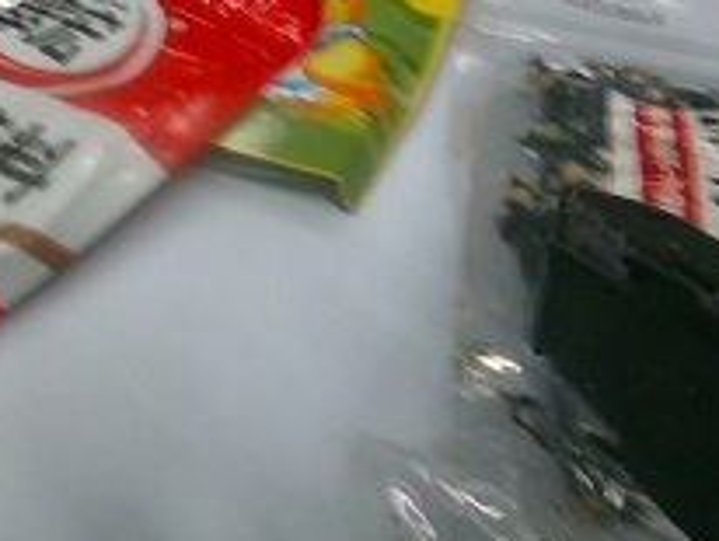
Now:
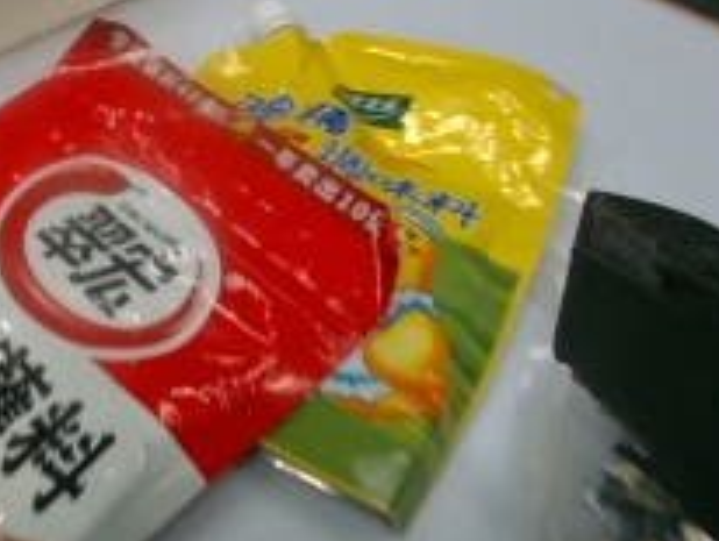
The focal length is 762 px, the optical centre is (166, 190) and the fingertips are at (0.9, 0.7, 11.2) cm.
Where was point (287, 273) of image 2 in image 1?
[226, 16]
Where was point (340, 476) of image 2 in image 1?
[288, 158]
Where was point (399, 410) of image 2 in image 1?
[339, 106]
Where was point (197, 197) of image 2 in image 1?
out of view
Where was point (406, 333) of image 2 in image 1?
[341, 52]
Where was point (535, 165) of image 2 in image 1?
out of view
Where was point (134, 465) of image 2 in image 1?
[98, 161]
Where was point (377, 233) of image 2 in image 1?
out of view
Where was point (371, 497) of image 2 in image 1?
[321, 169]
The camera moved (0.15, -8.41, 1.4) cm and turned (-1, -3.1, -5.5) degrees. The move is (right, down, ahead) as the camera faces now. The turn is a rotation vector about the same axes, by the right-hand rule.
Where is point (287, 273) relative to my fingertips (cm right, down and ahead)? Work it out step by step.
Same point in image 1: (226, 16)
Lens distortion: small
Corrected for the turn = (226, 16) rotated by (1, 3.1, 5.5) degrees = (285, 9)
Parallax in y = 9 − 273 = -264 px
Pixels from centre = 9 − 190 = -181 px
Depth = (focal length × move down − pixels from centre × move ahead) ÷ parallax = (762 × (-8.41) − (-181) × 1.4) ÷ (-264) = (-6408.42 − (-253.4)) ÷ (-264) = -6155.02 ÷ (-264) = 23.3 cm
Right of the camera = (x − centre x) × depth ÷ focal length = (287 − 166) × 23.3 ÷ 762 = 3.7 cm
Down from the camera = (y − centre y) × depth ÷ focal length = (273 − 190) × 23.3 ÷ 762 = 2.5 cm
Offset = (right, down, depth) − fingertips = (3.7, 2.5, 23.3) − (0.9, 0.7, 11.2) = (2.8, 1.8, 12.1) cm
Is that point where the fingertips would close? no
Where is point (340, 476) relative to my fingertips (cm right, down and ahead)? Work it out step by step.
Same point in image 1: (288, 158)
Lens distortion: small
Corrected for the turn = (288, 158) rotated by (1, 3.1, 5.5) degrees = (334, 158)
Parallax in y = 158 − 476 = -318 px
Pixels from centre = 158 − 190 = -32 px
Depth = (focal length × move down − pixels from centre × move ahead) ÷ parallax = (762 × (-8.41) − (-32) × 1.4) ÷ (-318) = (-6408.42 − (-44.8)) ÷ (-318) = -6363.62 ÷ (-318) = 20.0 cm
Right of the camera = (x − centre x) × depth ÷ focal length = (340 − 166) × 20.0 ÷ 762 = 4.6 cm
Down from the camera = (y − centre y) × depth ÷ focal length = (476 − 190) × 20.0 ÷ 762 = 7.5 cm
Offset = (right, down, depth) − fingertips = (4.6, 7.5, 20.0) − (0.9, 0.7, 11.2) = (3.7, 6.8, 8.8) cm
Is that point where the fingertips would close? no
